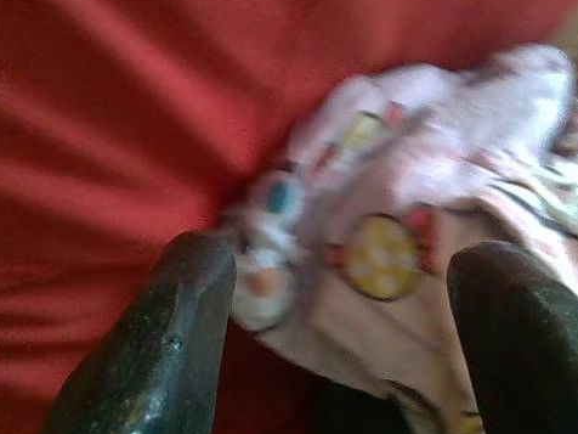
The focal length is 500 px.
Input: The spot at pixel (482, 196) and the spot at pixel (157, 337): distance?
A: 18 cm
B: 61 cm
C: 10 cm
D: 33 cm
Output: D: 33 cm
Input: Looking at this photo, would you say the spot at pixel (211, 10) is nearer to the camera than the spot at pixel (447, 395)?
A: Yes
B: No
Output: A: Yes
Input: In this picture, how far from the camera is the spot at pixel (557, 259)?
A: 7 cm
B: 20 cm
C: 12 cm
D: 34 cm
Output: D: 34 cm
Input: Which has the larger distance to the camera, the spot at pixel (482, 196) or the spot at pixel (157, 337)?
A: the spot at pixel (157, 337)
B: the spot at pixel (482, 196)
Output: B: the spot at pixel (482, 196)
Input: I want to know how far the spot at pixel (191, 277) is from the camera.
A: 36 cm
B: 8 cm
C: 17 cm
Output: B: 8 cm
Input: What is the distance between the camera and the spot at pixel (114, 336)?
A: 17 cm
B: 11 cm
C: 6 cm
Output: C: 6 cm
